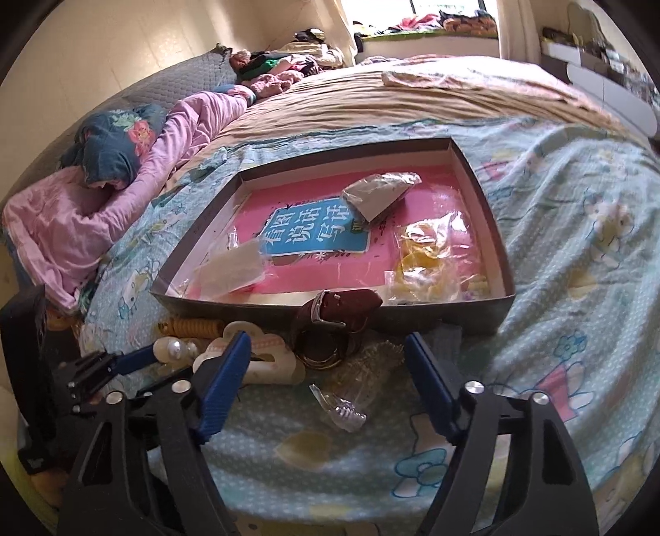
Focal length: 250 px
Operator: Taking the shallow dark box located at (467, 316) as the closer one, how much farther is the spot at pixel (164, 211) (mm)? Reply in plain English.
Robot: The depth of the spot at pixel (164, 211) exceeds that of the shallow dark box located at (467, 316) by 344 millimeters.
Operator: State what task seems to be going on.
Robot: A gripper seems to be sorting small items between the bed and a shallow box.
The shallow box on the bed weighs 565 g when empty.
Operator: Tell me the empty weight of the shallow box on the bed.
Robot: The shallow box weighs 565 g when empty.
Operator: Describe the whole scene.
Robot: A shallow dark-rimmed box with a pink interior sits on a bed covered in a light blue patterned sheet, holding a blue card and several small packets. A strap, a clear plastic packet and other small items lie in front of it, near the dark gripper jaws with blue pads. Behind are a pink blanket, a pillow and piles of clothes near a window.
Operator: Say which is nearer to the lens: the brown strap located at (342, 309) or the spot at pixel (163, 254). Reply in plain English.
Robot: Of the brown strap located at (342, 309) and the spot at pixel (163, 254), the lower depth value goes to the brown strap located at (342, 309).
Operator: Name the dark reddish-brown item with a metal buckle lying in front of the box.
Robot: A leather-like strap or belt
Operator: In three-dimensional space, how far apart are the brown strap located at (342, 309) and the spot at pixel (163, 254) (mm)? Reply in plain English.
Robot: In the real scene, the brown strap located at (342, 309) and the spot at pixel (163, 254) are separated by 368 millimeters, point to point.
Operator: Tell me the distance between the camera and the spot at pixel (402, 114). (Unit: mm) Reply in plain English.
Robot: The distance from the camera to the spot at pixel (402, 114) is 426 millimeters.
